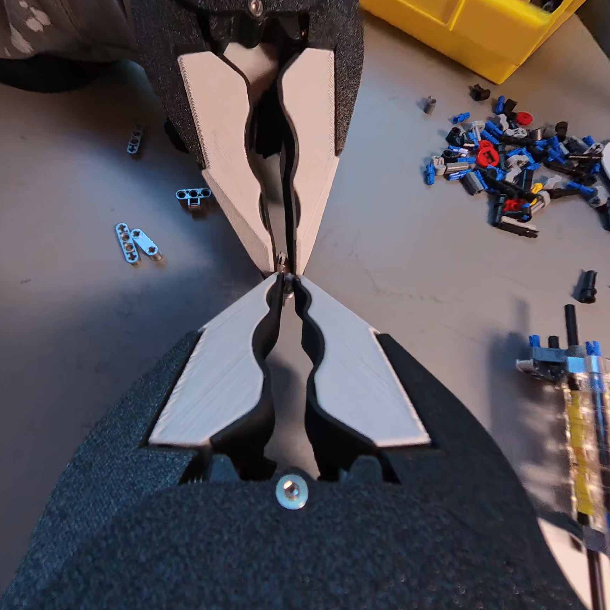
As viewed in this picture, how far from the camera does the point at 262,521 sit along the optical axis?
47mm

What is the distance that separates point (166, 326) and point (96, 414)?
0.058 m

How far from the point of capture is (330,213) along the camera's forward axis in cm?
20.2

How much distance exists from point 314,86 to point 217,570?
16.1 centimetres

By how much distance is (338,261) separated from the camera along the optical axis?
0.189 metres

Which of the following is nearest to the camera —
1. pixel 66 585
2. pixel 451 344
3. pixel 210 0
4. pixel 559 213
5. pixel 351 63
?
pixel 66 585

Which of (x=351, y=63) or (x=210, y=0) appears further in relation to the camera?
(x=351, y=63)

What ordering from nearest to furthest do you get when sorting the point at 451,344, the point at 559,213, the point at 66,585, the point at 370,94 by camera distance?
1. the point at 66,585
2. the point at 451,344
3. the point at 559,213
4. the point at 370,94

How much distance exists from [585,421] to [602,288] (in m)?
0.110

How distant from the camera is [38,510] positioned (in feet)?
0.425

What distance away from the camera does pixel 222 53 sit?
0.397 feet

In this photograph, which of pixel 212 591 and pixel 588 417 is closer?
pixel 212 591

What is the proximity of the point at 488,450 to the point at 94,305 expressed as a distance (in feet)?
0.655

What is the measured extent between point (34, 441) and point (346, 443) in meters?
0.171

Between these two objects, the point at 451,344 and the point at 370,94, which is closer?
the point at 451,344

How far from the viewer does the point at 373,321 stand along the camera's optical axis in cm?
17.7

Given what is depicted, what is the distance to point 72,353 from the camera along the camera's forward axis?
0.155m

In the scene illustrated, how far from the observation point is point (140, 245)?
0.173 m

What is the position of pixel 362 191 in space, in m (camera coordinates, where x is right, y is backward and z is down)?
(0.041, -0.210, -0.083)

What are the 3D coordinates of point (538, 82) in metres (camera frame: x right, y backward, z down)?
(0.204, -0.264, -0.196)

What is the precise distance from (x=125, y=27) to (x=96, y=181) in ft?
0.316

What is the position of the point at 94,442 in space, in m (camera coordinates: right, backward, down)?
(-0.047, -0.061, 0.031)

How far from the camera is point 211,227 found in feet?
0.625
